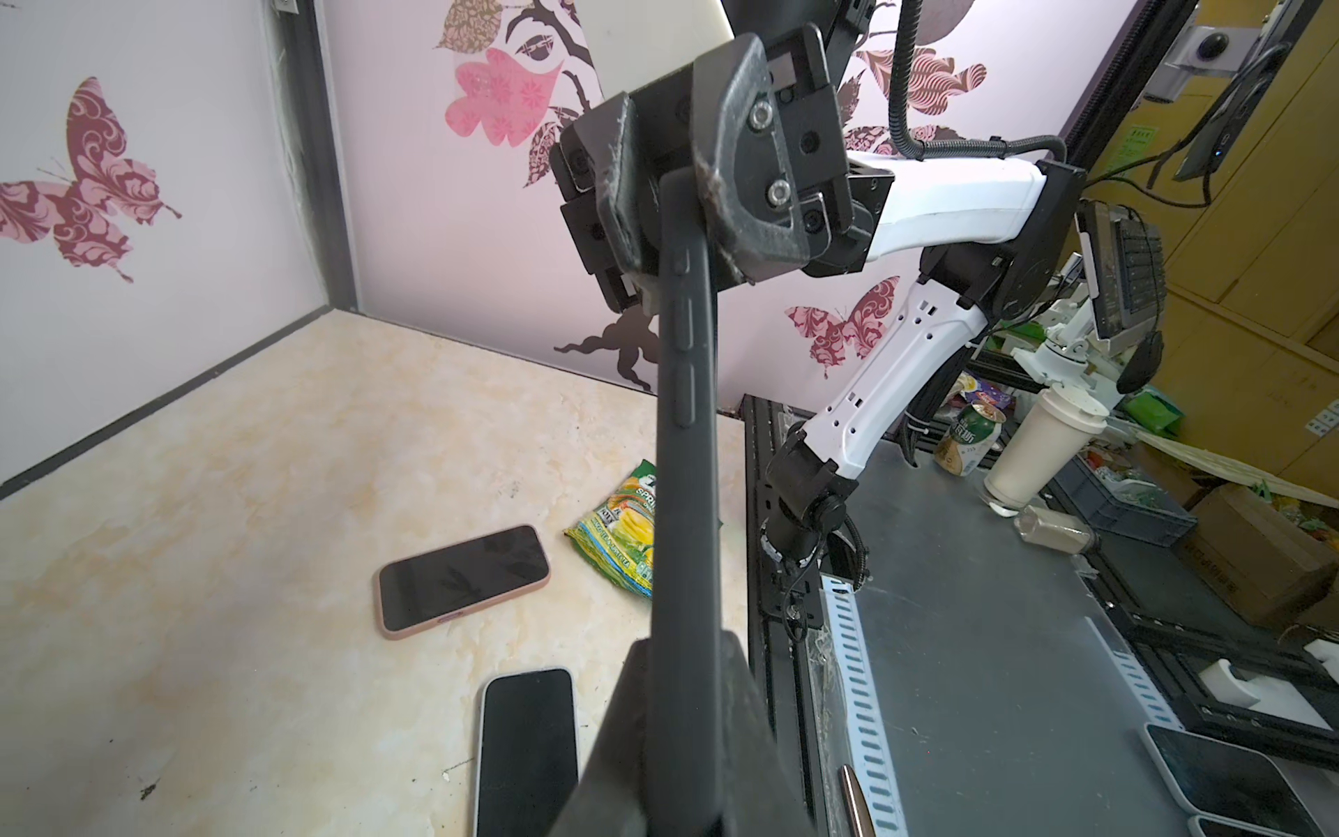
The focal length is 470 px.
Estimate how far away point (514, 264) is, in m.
0.777
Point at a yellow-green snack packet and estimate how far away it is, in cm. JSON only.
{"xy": [611, 536], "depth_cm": 50.7}
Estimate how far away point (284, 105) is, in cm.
66.8
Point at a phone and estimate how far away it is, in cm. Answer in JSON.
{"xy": [448, 582], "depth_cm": 44.7}
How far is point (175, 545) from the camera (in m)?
0.425
